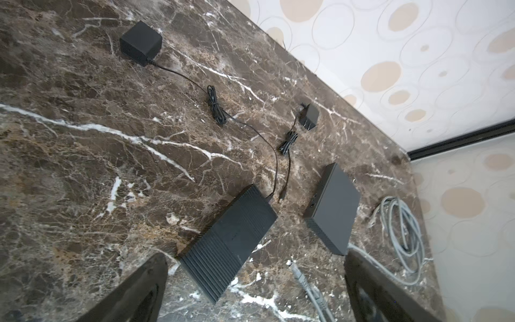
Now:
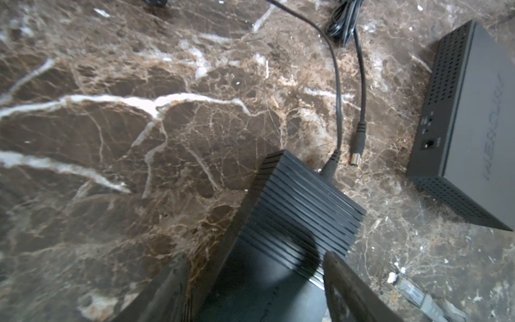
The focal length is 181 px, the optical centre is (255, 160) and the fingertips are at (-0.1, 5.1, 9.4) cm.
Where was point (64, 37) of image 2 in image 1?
[189, 125]
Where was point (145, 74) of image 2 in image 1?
[210, 144]
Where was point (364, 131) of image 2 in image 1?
[286, 191]
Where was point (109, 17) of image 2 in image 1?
[204, 122]
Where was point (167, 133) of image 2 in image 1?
[212, 166]
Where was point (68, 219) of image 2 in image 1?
[173, 183]
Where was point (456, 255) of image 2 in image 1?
[322, 266]
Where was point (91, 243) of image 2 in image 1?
[177, 195]
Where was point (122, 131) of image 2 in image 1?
[198, 160]
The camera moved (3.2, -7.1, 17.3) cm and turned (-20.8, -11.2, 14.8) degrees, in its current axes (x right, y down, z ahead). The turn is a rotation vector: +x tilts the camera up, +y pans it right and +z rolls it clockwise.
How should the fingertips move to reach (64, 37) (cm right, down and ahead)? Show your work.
In image 1: (189, 125)
Lens distortion: small
With the camera's turn undone = (189, 125) rotated by (20.8, 11.2, -14.8) degrees = (205, 69)
Shift in x = 205 − 64 = 141 px
Pixels from centre = 205 − 255 = -50 px
Depth = (focal length × move right − pixels from centre × move ahead) / shift = (181 × 3.2 − (-50) × 17.3) / 141 = (579.2 − (-865)) / 141 = 1444.2 / 141 = 10.2 cm
Right of the camera ≈ -10.8 cm
Down from the camera ≈ -6.5 cm
Offset = (right, down, depth) − fingertips = (-10.8, -6.5, 10.2) − (-0.1, 5.1, 9.4) = (-10.7, -11.6, 0.8) cm
Is that point where the fingertips would close? no
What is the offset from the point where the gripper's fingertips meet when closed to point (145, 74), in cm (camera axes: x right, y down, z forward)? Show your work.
In image 1: (210, 144)
Lens distortion: small
With the camera's turn undone = (210, 144) rotated by (20.8, 11.2, -14.8) degrees = (232, 83)
Shift in x = 232 − 145 = 87 px
Pixels from centre = 232 − 255 = -23 px
Depth = (focal length × move right − pixels from centre × move ahead) / shift = (181 × 3.2 − (-23) × 17.3) / 87 = (579.2 − (-397.9)) / 87 = 977.1 / 87 = 11.2 cm
Right of the camera ≈ -6.8 cm
Down from the camera ≈ -5.0 cm
Offset = (right, down, depth) − fingertips = (-6.8, -5.0, 11.2) − (-0.1, 5.1, 9.4) = (-6.7, -10.1, 1.8) cm
Is that point where the fingertips would close? no
